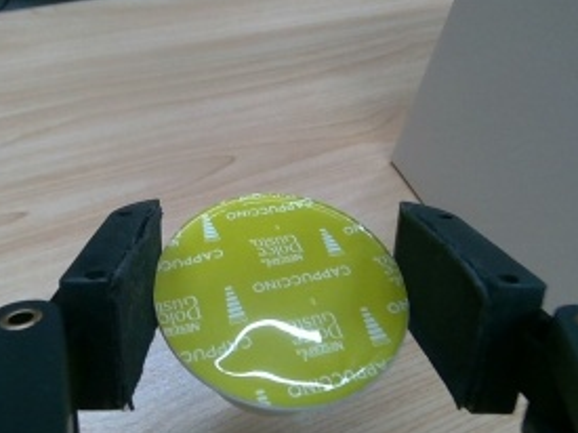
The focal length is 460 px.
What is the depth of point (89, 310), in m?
0.070
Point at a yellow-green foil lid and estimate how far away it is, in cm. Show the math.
Pixel: (280, 295)
Edges: (156, 302), (406, 302)
Span in pixels = 406 - 156 = 250 px
Actual span ~ 4.8 cm
Depth = focal length * actual span / span in pixels = 460 * 4.8 / 250 = 8.8 cm
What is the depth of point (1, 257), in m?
0.186
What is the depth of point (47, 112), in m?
0.241
